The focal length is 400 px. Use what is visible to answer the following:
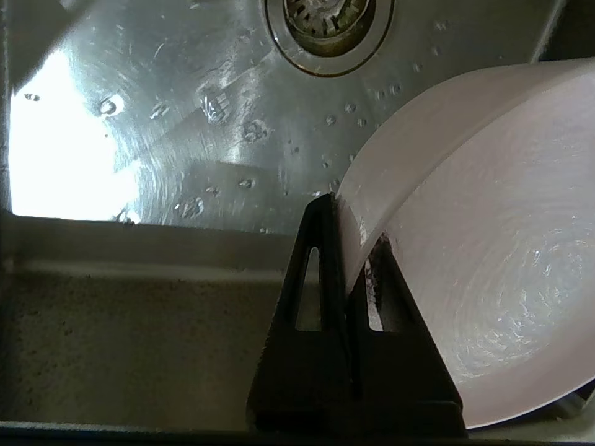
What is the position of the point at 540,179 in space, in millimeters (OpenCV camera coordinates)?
(92, -17, 153)

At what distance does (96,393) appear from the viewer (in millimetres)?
252

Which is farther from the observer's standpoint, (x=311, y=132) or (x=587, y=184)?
(x=311, y=132)

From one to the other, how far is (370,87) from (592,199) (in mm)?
269

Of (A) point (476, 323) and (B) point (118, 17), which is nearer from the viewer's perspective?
(A) point (476, 323)

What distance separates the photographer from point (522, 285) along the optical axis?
0.167 metres

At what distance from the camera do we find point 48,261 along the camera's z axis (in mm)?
337

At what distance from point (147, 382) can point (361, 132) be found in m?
0.291

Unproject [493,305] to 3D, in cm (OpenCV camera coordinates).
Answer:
(8.2, 3.5, 16.8)

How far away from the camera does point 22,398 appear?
0.238 m

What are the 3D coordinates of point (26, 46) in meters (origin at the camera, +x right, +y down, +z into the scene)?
(-0.192, -0.125, 0.285)

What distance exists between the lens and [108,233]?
1.145 feet

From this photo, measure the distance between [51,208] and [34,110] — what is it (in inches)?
3.03

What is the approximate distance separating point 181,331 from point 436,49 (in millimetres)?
351

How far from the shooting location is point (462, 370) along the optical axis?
0.168m

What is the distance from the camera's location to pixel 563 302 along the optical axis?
0.164 meters

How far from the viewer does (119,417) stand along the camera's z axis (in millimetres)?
241

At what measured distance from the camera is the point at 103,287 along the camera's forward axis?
34.2 cm

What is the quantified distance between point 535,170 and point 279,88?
0.254 metres

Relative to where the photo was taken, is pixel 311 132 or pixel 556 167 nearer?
pixel 556 167

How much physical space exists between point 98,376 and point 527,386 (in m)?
0.248
